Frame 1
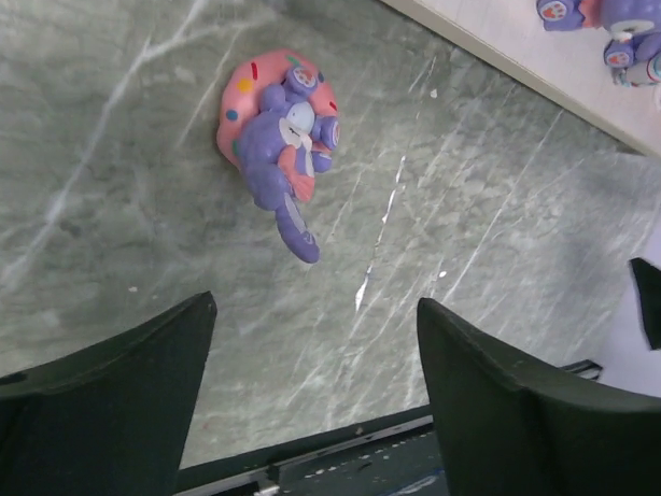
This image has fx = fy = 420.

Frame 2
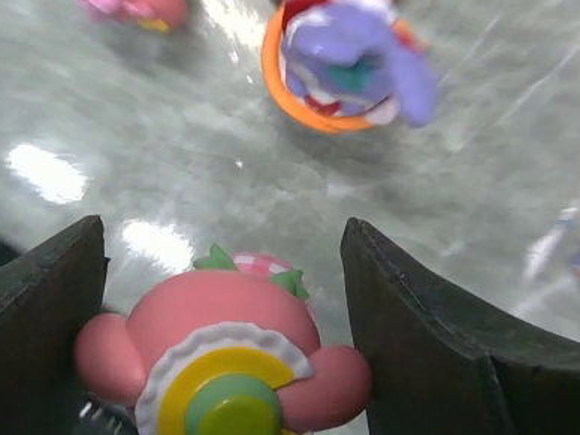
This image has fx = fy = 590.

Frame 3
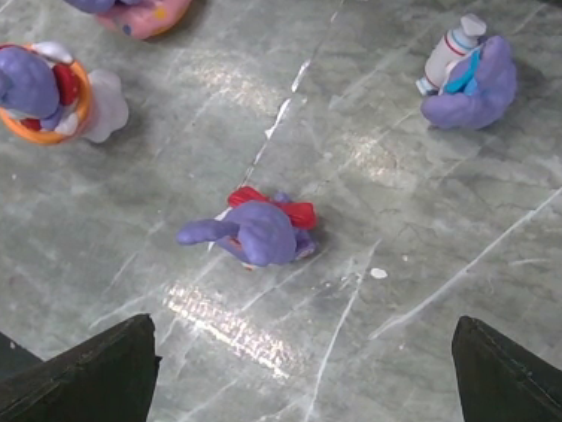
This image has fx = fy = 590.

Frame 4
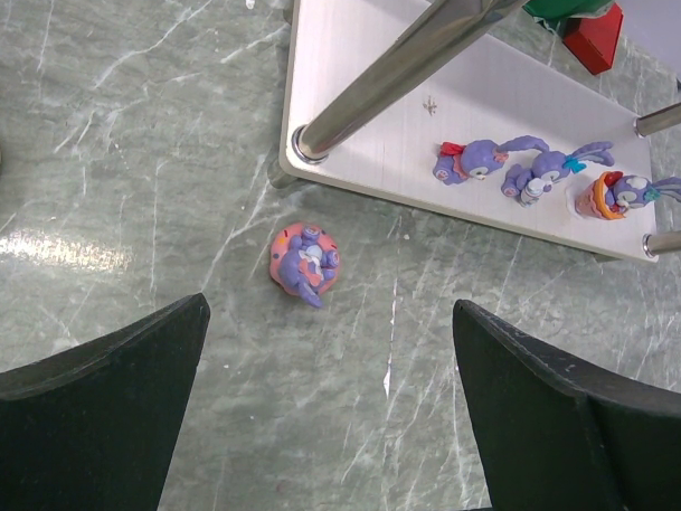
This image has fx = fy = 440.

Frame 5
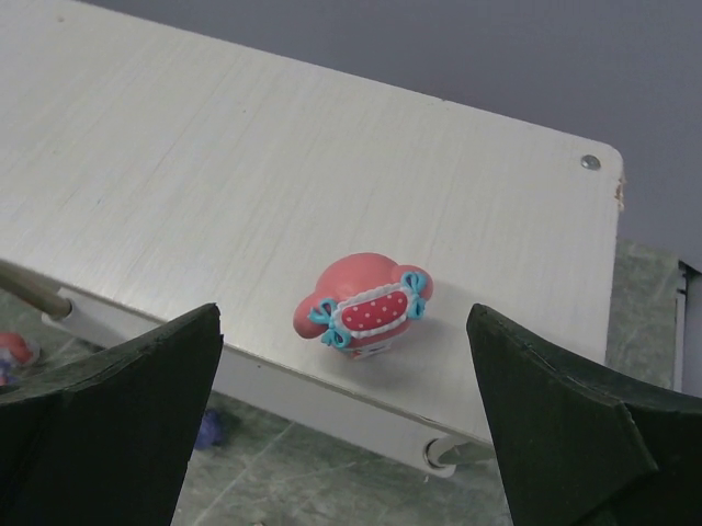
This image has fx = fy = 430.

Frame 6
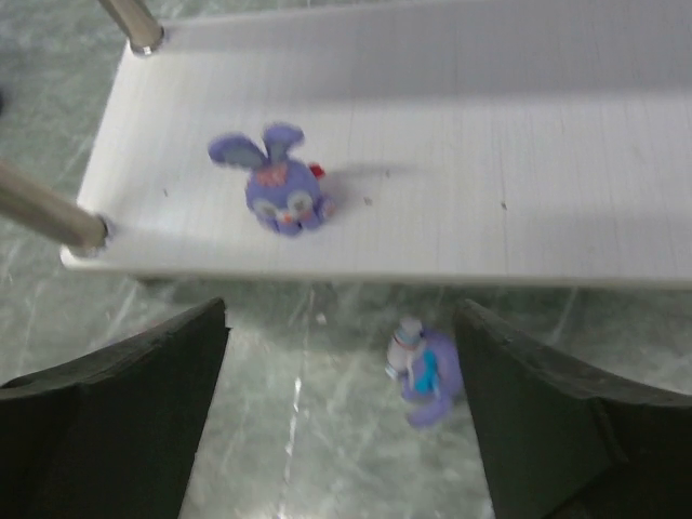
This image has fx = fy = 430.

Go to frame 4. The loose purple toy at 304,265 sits 32.1 cm from the camera.
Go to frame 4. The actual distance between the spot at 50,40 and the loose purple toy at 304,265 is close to 24.1 cm.
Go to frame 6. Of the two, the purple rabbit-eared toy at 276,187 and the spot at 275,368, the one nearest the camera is the purple rabbit-eared toy at 276,187.
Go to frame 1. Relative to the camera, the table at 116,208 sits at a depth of 18.0 cm.
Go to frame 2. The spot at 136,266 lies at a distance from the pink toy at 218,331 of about 15.6 cm.
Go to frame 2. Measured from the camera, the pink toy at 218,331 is 10.1 cm away.
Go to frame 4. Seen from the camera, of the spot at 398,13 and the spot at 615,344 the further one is the spot at 615,344.
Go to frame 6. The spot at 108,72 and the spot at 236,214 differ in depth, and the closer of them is the spot at 236,214.
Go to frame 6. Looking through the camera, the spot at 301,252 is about 24.0 cm away.
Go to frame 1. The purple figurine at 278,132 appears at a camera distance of 16.4 cm.
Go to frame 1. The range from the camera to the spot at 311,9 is 20.1 cm.
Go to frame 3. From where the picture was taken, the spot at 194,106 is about 32.5 cm away.
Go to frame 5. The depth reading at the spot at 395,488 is 48.8 cm.
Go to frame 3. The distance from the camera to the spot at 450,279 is 28.0 cm.
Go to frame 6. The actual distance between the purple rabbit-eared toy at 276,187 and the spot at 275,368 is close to 14.0 cm.
